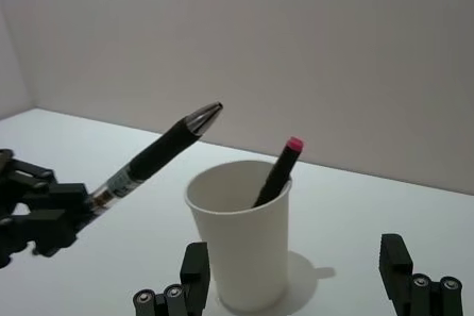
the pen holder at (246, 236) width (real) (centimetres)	7.0
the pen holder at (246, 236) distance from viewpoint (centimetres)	32.1
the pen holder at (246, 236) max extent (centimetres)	13.0
